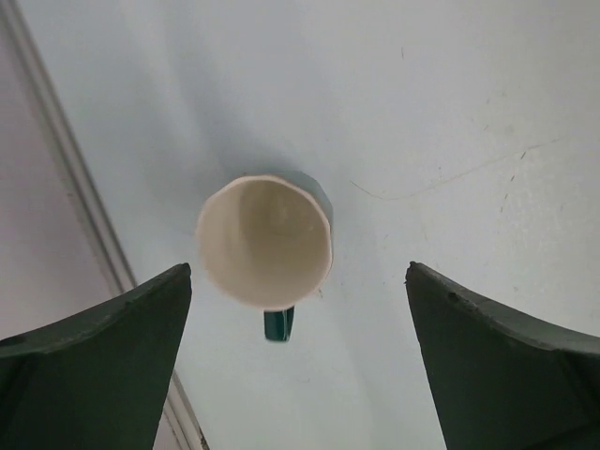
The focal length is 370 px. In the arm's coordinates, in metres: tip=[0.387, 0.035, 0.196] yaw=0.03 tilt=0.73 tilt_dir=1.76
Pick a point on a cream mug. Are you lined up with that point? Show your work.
Cream mug: pixel (263, 230)
Spot straight below the gripper: (317, 238)
Gap right in the image ~ -0.054 m
Gap up in the image ~ -0.009 m, after correcting for the viewing angle (in raw pixels, the point is above the landing spot)
Image right, in the arm's axes = (cos(yaw), sin(yaw)) = (cos(0.03), sin(0.03)) = (1.000, 0.030)
Image up, in the arm's axes = (-sin(yaw), cos(yaw)) = (-0.030, 1.000)
Move = gap right * image right + gap up * image up = -0.054 * (1.000, 0.030) + (-0.009) * (-0.030, 1.000) = (-0.054, -0.011) m
Target = tip + move = (0.387, 0.035) + (-0.054, -0.011) = (0.333, 0.024) m
Length of the move = sqrt((-0.054)**2 + (-0.011)**2) = 0.055 m
Lined up (within 0.02 m)? 0.055 >= 0.02, so no
